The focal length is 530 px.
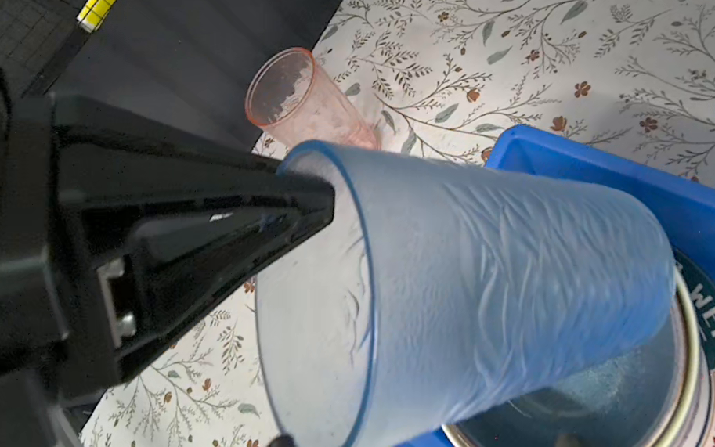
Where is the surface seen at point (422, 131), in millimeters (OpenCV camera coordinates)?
(73, -96, 571)

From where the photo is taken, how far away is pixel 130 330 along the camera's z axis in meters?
0.161

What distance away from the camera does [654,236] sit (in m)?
0.218

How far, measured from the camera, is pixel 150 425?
0.642 metres

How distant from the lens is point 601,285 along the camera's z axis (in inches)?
7.50

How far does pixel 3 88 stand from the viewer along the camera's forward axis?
17.3 centimetres

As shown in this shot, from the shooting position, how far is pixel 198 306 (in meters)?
0.174

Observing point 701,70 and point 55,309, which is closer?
point 55,309

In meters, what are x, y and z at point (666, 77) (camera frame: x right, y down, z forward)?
(0.279, -0.123, 0.431)

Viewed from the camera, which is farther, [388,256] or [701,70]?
[701,70]

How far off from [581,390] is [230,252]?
0.790 ft

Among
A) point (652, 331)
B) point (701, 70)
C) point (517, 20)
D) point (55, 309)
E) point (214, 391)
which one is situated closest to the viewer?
point (55, 309)

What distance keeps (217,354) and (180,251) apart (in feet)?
1.520

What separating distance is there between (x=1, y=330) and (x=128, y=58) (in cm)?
59.4

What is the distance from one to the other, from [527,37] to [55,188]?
505 mm

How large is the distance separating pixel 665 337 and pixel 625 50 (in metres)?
0.306

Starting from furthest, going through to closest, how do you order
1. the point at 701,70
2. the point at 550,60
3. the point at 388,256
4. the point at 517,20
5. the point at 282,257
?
1. the point at 517,20
2. the point at 550,60
3. the point at 701,70
4. the point at 282,257
5. the point at 388,256

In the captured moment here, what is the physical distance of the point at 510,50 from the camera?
54.1cm

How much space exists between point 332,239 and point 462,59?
446mm

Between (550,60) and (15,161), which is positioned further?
(550,60)

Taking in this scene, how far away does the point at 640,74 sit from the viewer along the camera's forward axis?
1.461ft

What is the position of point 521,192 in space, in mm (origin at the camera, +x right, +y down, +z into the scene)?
(60, -11, 185)

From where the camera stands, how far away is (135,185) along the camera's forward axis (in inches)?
5.57
